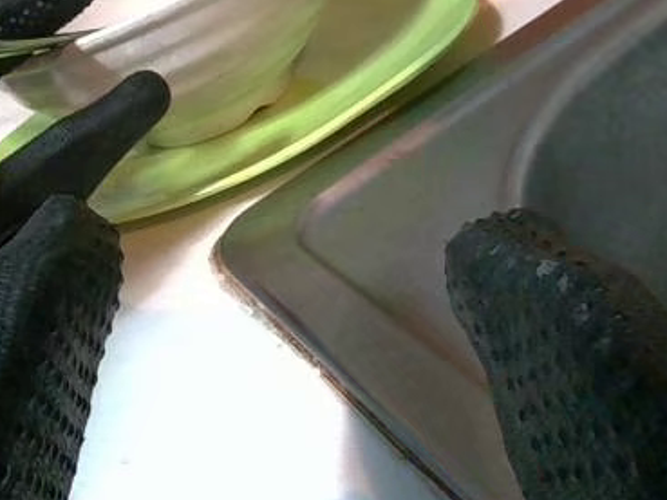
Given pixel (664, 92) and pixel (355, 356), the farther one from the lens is pixel (664, 92).
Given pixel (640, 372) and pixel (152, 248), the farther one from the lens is pixel (152, 248).
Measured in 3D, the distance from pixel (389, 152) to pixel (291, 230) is 39 mm.
